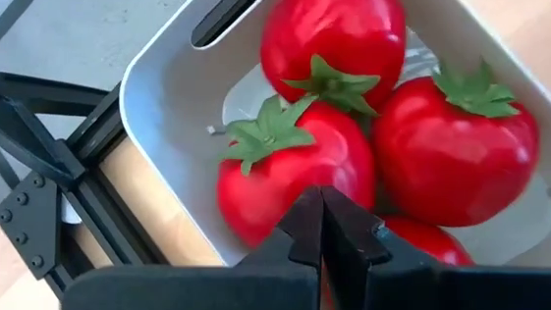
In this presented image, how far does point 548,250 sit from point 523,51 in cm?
10.7

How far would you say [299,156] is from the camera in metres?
0.118

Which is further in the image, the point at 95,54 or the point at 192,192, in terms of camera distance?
the point at 95,54

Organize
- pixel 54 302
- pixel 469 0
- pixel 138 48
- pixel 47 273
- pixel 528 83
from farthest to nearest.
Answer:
pixel 138 48 > pixel 54 302 > pixel 47 273 > pixel 469 0 > pixel 528 83

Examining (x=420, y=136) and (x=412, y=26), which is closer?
(x=420, y=136)

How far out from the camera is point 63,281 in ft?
0.750

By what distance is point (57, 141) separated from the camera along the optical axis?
21.5 cm

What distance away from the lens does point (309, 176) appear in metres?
0.115

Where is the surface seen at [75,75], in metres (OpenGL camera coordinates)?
(-0.789, 0.316, -1.277)

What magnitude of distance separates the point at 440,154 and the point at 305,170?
0.168 feet

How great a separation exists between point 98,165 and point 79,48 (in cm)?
128.9

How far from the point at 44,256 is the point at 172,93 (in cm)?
16.4

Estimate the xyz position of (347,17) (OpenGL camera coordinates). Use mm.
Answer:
(28, 54, -123)

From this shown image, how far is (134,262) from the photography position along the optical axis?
21.6 centimetres

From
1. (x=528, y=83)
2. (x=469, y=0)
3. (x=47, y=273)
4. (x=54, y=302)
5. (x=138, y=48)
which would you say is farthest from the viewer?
(x=138, y=48)

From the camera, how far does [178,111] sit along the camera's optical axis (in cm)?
15.5

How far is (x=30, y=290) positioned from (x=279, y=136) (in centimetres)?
26.4

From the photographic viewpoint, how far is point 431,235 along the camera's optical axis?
133mm

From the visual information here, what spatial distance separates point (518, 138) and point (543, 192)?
0.074m

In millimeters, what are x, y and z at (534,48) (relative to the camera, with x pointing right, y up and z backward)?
(136, 56, -157)

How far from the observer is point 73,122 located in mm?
265

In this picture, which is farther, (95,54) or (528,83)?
(95,54)

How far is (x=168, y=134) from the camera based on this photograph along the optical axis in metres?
0.143
